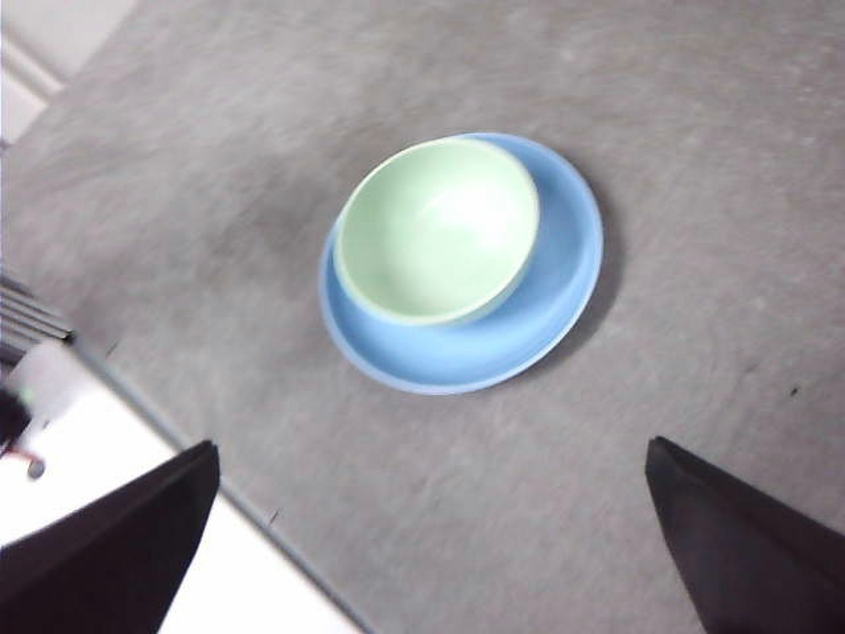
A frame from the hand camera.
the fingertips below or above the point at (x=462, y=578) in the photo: above
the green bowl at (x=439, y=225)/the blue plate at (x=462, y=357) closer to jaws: the blue plate
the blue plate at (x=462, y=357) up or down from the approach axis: down
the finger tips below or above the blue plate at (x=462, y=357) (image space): below
